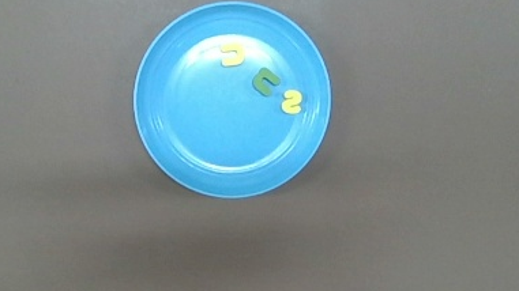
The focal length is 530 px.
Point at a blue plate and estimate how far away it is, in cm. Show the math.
Pixel: (233, 91)
Opposite edges: (134, 99), (330, 99)
Span in pixels = 330 − 134 = 196 px
Physical span ≈ 19.7 cm
Distance = focal length × physical span ÷ span in pixels = 530 × 19.7 ÷ 196 = 53.3 cm
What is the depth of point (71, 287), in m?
0.583
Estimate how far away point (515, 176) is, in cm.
57.0
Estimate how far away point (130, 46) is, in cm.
54.3
